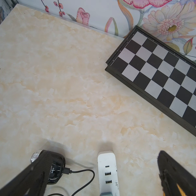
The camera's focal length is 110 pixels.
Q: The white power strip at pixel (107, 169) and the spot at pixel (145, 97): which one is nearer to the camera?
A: The white power strip at pixel (107, 169) is closer.
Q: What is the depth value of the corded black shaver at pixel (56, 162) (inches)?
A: Approximately 9.4 in.
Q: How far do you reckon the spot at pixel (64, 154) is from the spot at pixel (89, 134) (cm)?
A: Estimated: 7.2 cm.
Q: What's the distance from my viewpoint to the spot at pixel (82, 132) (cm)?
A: I'd estimate 28.1 cm.
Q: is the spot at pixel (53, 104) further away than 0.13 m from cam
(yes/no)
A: Yes
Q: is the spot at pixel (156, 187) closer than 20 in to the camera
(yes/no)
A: Yes
